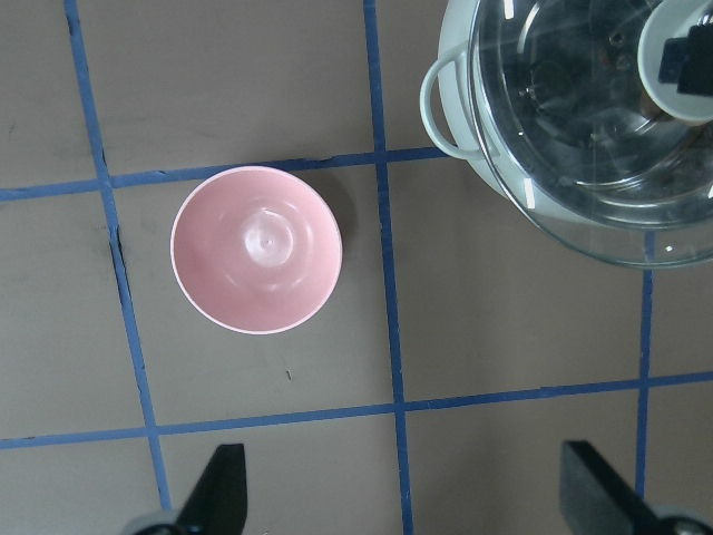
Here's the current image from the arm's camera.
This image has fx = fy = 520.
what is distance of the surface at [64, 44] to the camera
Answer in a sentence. The depth at the surface at [64, 44] is 41.9cm.
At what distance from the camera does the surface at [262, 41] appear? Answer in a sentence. In this image, the depth of the surface at [262, 41] is roughly 42.3cm.
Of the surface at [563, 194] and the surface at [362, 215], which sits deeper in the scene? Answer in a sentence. Seen from the camera, of the surface at [563, 194] and the surface at [362, 215] the further one is the surface at [362, 215].
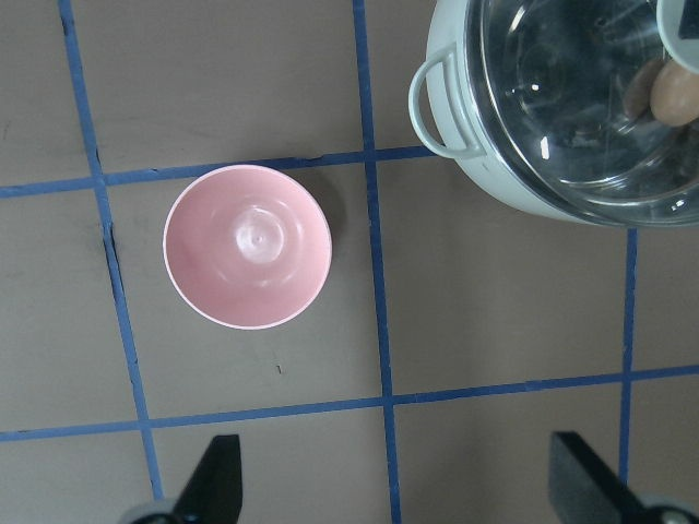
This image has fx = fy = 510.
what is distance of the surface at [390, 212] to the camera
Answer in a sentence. The depth at the surface at [390, 212] is 45.8cm.
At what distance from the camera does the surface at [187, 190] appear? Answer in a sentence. In this image, the depth of the surface at [187, 190] is roughly 39.2cm.
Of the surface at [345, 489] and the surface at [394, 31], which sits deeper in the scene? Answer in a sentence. Seen from the camera, of the surface at [345, 489] and the surface at [394, 31] the further one is the surface at [345, 489].
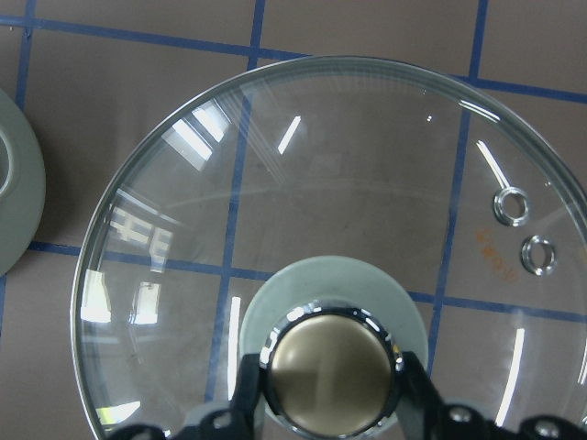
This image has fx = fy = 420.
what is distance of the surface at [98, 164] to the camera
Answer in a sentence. The depth at the surface at [98, 164] is 45.5cm.
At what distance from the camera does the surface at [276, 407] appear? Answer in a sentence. In this image, the depth of the surface at [276, 407] is roughly 13.7cm.
